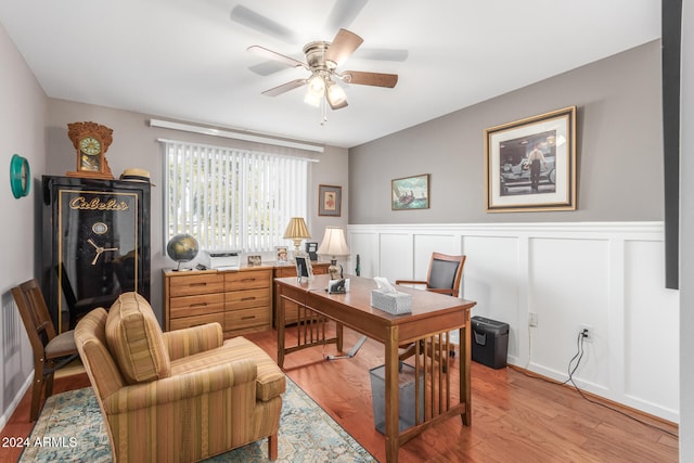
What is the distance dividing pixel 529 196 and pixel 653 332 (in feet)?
4.33

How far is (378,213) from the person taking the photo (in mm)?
4801

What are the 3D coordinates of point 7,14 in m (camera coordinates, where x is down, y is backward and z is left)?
(-1.32, -2.03, 2.07)

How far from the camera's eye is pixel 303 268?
9.64 feet

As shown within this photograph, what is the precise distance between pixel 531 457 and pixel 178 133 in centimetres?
445

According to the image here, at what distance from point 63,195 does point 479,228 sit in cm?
386

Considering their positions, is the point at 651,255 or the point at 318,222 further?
the point at 318,222

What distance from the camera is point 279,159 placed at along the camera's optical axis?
4.72 metres

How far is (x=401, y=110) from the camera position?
3.64 metres

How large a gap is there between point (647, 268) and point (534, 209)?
0.90 meters

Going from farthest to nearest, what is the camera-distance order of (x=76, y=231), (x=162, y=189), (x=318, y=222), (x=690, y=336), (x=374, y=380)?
(x=318, y=222) → (x=162, y=189) → (x=76, y=231) → (x=374, y=380) → (x=690, y=336)

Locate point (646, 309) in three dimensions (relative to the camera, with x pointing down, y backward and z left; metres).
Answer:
(0.55, -2.34, -2.11)

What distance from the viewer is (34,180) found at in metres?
2.84

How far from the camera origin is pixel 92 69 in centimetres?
274

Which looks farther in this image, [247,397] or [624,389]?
[624,389]

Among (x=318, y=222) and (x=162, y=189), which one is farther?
(x=318, y=222)

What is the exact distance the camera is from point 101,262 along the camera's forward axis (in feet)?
10.0

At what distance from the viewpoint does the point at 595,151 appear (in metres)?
2.58

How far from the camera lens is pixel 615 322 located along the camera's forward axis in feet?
8.09

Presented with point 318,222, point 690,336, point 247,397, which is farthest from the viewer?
point 318,222

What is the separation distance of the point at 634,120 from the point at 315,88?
2.29 m

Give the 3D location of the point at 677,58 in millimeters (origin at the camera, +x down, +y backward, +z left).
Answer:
(-888, -1702, -1690)

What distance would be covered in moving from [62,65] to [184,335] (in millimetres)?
2387
